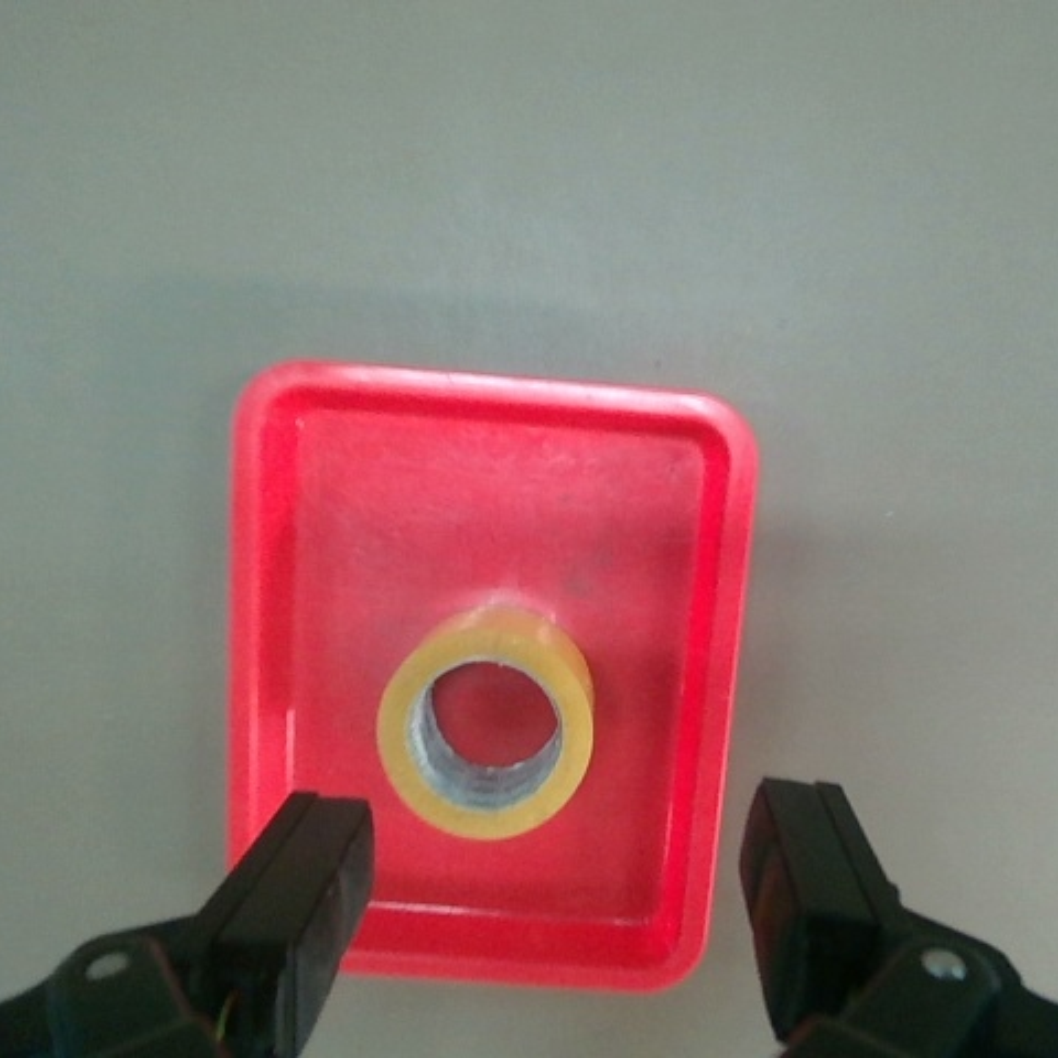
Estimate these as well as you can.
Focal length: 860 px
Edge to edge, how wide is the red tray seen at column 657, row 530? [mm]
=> The real-world width of the red tray seen at column 657, row 530 is close to 268mm.
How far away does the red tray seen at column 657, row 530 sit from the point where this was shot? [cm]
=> From the viewpoint of this photo, the red tray seen at column 657, row 530 is 46.6cm away.
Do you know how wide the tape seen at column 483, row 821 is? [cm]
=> The tape seen at column 483, row 821 is approximately 10.9cm in width.
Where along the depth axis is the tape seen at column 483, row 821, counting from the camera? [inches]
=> The tape seen at column 483, row 821 sits 17.5in from the camera.
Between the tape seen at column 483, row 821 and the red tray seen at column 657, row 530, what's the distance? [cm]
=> The actual distance between the tape seen at column 483, row 821 and the red tray seen at column 657, row 530 is close to 17.9cm.
